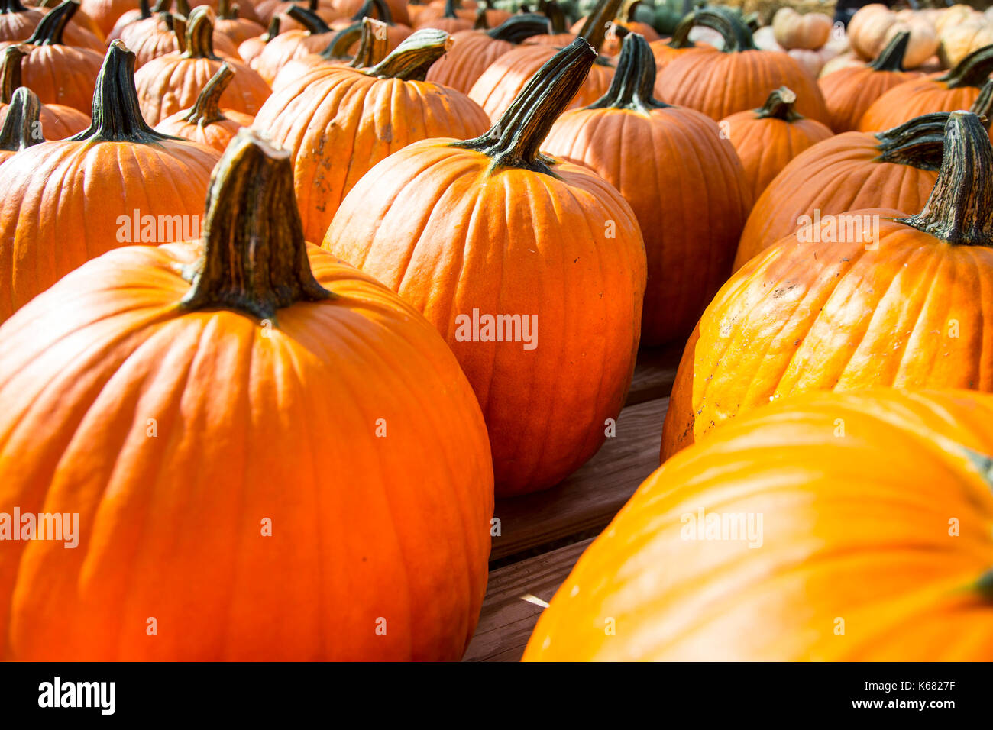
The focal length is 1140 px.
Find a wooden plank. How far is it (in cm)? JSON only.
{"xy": [585, 486], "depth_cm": 89.0}
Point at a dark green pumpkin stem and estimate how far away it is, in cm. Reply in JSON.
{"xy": [251, 237], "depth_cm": 61.5}
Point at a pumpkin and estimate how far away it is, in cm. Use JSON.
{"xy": [515, 276], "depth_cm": 78.9}
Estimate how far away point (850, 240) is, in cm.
76.5
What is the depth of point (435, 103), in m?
1.041
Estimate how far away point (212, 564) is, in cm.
57.4
